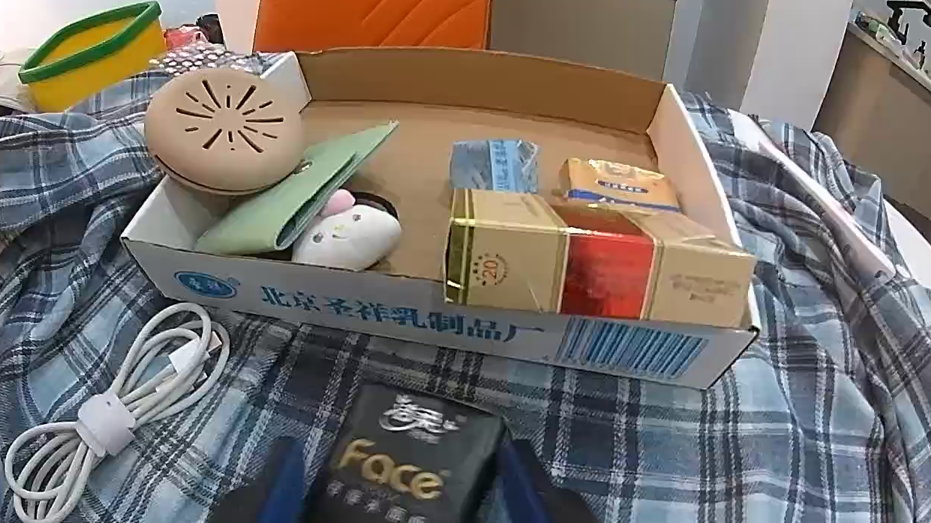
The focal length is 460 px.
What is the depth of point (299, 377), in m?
0.166
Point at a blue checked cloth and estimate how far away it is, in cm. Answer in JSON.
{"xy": [738, 467], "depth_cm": 12.5}
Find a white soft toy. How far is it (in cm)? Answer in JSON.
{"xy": [348, 234], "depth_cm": 17.3}
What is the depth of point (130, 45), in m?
0.276
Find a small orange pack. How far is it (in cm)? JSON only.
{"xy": [622, 186], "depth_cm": 18.9}
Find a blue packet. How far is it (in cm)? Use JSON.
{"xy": [494, 167], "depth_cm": 16.9}
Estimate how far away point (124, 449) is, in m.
0.151
